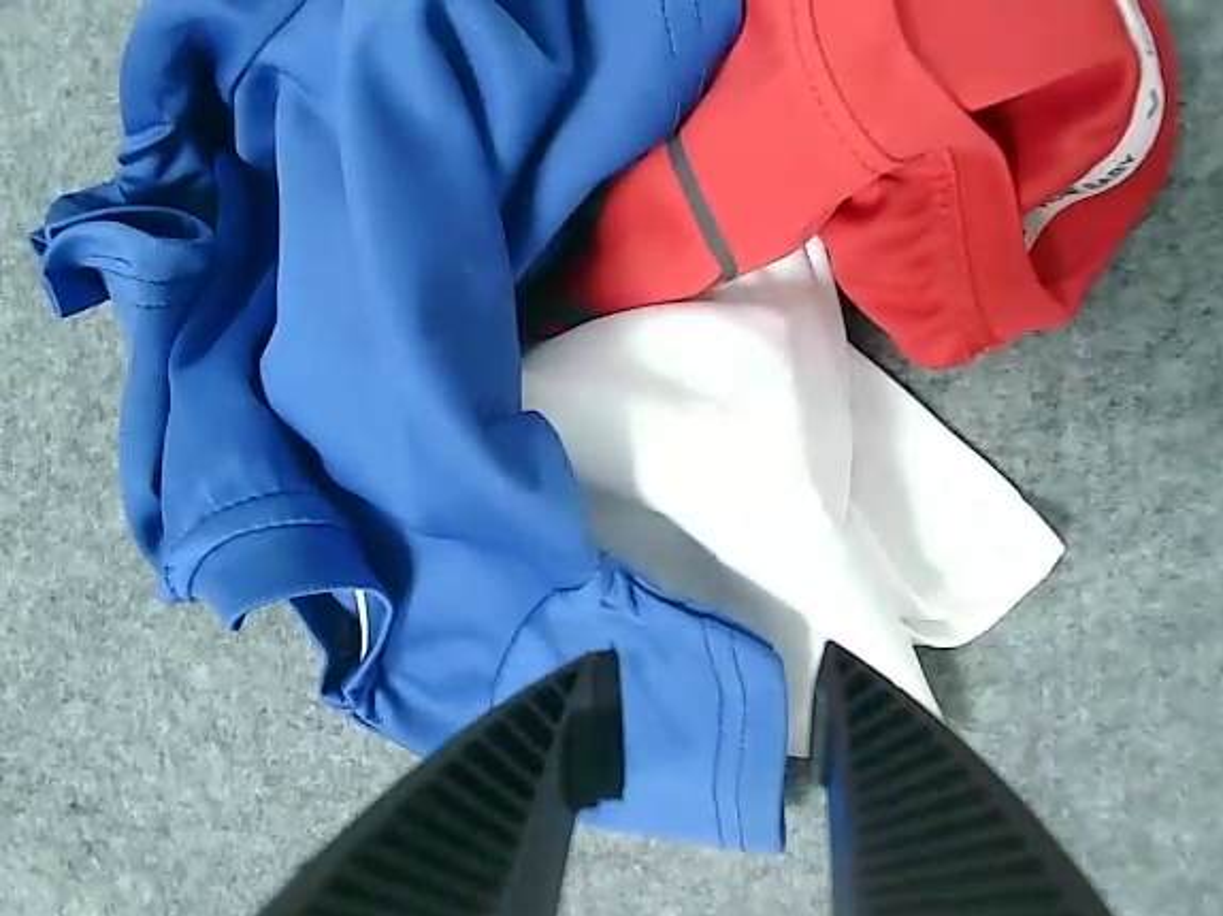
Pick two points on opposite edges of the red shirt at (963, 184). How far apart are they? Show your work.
Physical size ≈ 12.4 cm
Edge pixels: (612, 184), (1162, 184)
Size in pixels = 1162 − 612 = 550 px
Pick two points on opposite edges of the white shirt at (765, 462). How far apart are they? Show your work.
Physical size ≈ 10.9 cm
Edge pixels: (638, 309), (916, 643)
Size in pixels = √((916 − 638)² + (643 − 309)²) = 435 px
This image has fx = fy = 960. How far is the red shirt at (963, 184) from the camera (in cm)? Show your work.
Depth = focal length × physical size ÷ size in pixels = 960 × 12.4 ÷ 550 = 21.6 cm
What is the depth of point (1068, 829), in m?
0.252
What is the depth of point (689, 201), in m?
0.212
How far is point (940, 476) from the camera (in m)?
0.249
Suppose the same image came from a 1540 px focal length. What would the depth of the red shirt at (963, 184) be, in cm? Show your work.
Depth = focal length × physical size ÷ size in pixels = 1540 × 12.4 ÷ 550 = 34.7 cm
